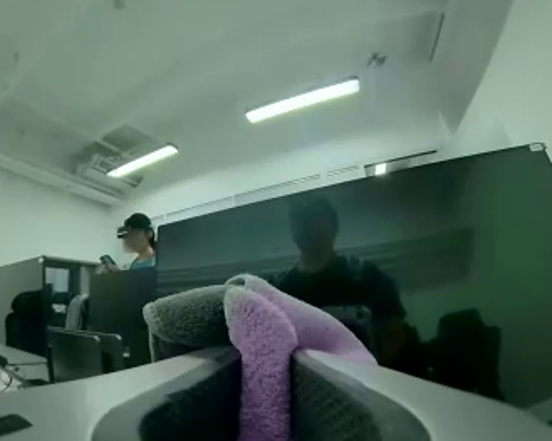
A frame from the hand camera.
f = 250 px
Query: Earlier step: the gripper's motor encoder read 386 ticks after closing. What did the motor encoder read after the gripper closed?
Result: The encoder read 386 ticks after the gripper closed.
Query: Depth reading at point (319, 41)? Roughly is fine.
Result: approximately 2.7 meters
Query: Point (227, 222) farther than the cloth at (264, 421) by? Roughly is fine.
Result: approximately 0.3 meters
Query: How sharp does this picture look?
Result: Rather soft and slightly blurry
Query: how far is it the cloth at (264, 421) to point (319, 41)
Roughly is fine.
Result: approximately 3.4 meters
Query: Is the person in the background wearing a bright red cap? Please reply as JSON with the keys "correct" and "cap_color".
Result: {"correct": false, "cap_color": "black"}
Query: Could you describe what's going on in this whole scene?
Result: This looks like an office or lab room seen from a low angle, with soft fuzzy fabric in purple and gray held at the front by the gripper. Behind it is a large dark screen reflecting a person's silhouette, and someone in a cap stands further back on the left. Two long lights hang from the pale ceiling, and there are desks and chairs on the left.
